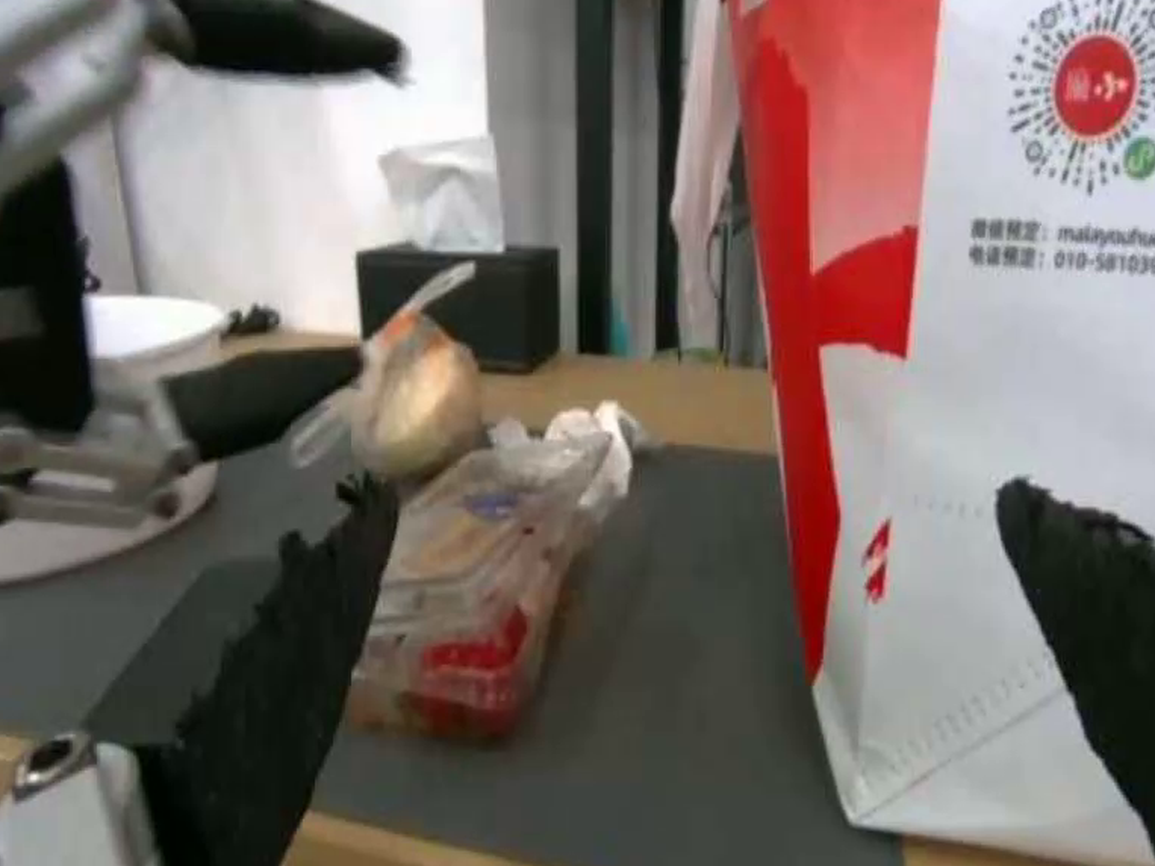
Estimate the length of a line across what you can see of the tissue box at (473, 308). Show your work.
Actual size ≈ 22.6 cm
Edges: (360, 307), (558, 310)
Size in the image = √((558 − 360)² + (310 − 307)²) = 198 px
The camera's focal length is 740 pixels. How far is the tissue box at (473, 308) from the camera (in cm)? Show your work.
Depth = focal length × actual size / size in the image = 740 × 22.6 / 198 = 84.5 cm
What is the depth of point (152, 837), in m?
0.070
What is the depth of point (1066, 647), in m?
0.107
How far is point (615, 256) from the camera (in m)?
1.079
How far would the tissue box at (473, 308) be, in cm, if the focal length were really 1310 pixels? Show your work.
Depth = focal length × actual size / size in the image = 1310 × 22.6 / 198 = 149.5 cm
